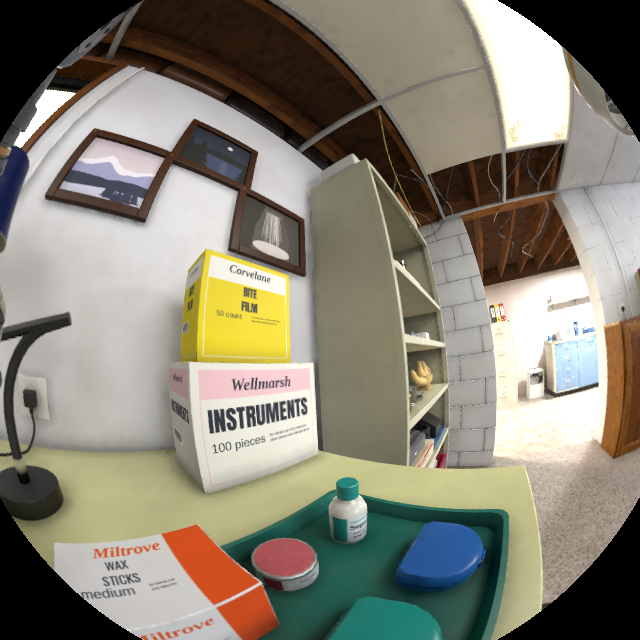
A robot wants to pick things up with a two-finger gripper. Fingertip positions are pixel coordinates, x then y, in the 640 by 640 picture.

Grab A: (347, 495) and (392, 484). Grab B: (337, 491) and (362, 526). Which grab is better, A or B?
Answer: B

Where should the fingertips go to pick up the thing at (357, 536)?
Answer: [[320, 510], [373, 500]]

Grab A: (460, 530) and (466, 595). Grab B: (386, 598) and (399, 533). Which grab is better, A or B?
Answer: A

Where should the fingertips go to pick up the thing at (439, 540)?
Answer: [[398, 556], [493, 562]]

